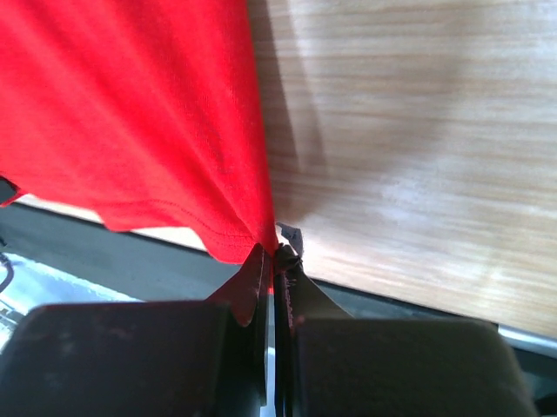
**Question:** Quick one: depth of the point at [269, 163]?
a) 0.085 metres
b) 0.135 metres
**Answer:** b

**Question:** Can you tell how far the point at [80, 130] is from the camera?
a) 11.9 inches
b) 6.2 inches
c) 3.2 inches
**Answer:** b

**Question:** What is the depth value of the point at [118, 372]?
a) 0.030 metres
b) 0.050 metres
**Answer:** a

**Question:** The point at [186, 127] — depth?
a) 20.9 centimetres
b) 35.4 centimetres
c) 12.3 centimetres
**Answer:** c

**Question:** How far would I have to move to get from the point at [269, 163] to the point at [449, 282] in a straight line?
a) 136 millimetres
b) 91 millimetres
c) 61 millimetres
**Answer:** b

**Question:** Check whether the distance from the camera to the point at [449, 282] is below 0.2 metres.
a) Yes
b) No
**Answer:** a

